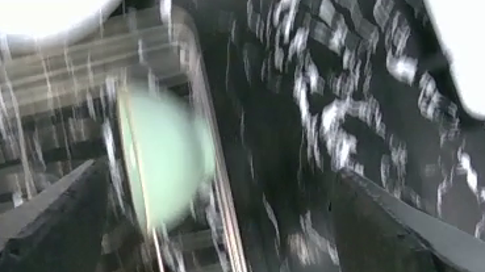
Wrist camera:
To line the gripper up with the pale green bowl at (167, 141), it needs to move 36 mm left.
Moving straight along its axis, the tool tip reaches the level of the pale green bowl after 141 mm.
